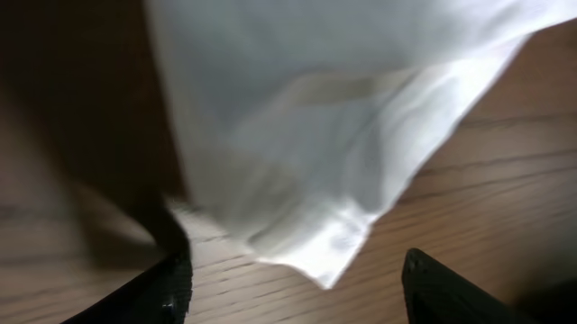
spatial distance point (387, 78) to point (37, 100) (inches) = 3.7
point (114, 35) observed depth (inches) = 2.7
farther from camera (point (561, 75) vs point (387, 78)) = point (561, 75)
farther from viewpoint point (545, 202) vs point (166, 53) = point (545, 202)
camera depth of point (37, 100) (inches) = 2.7
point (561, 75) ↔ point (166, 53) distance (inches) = 5.7
